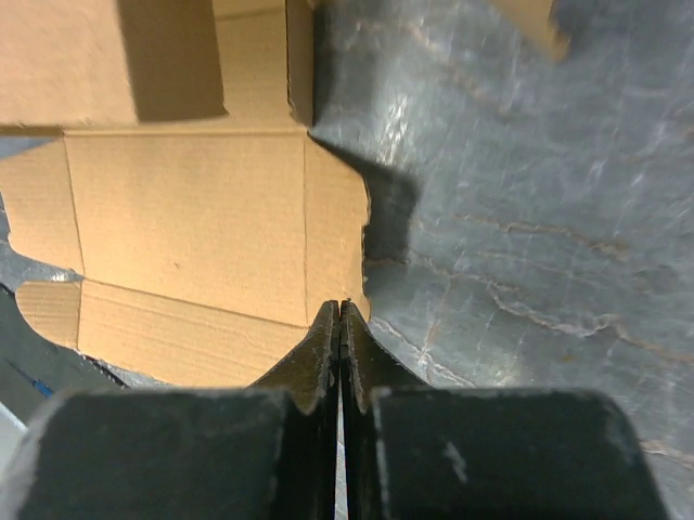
- So which is further, the surface at <582, 256> or the cardboard at <183, 216>?
Options: the surface at <582, 256> | the cardboard at <183, 216>
- the cardboard at <183, 216>
- Need depth of the surface at <23, 23> from the camera.
Options: 12 centimeters | 4 centimeters | 7 centimeters | 2 centimeters
- 12 centimeters
- camera to the surface at <338, 211> longer than camera to the surface at <358, 397>?
Options: No | Yes
- Yes
- the depth at the surface at <460, 191>?
Options: 16 centimeters | 4 centimeters | 2 centimeters | 8 centimeters
- 16 centimeters
- i need the depth for the surface at <87, 291>
Options: 27 centimeters | 45 centimeters
- 27 centimeters
- Depth estimate for the surface at <69, 130>, please.
Options: 75 centimeters | 25 centimeters | 130 centimeters | 43 centimeters
- 25 centimeters
